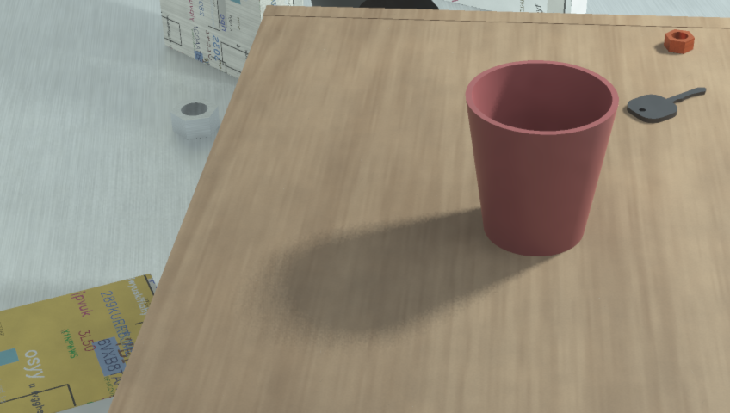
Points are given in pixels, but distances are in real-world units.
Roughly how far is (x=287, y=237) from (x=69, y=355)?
12.85 inches

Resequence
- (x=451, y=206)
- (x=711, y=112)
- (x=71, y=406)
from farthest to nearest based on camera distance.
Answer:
(x=71, y=406) > (x=711, y=112) > (x=451, y=206)

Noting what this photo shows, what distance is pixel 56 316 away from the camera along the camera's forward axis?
3.167 feet

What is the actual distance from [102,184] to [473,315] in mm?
617

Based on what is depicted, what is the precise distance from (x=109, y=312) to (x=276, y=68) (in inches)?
10.23

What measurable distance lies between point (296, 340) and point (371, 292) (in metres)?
0.049

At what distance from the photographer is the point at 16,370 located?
36.05 inches

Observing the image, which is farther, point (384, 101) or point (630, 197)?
point (384, 101)

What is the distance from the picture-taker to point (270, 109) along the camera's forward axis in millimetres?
773

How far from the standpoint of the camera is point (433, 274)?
0.636 m

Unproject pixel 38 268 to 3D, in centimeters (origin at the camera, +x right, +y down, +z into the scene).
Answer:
(-26.2, 4.9, 105.3)

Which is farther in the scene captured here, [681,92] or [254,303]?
[681,92]

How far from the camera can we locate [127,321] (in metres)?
0.958

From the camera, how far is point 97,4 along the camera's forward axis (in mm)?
1464

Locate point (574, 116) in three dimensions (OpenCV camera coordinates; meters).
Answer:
(0.105, -0.045, 0.656)

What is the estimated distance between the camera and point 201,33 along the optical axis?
1322 millimetres

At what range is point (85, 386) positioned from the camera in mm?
900
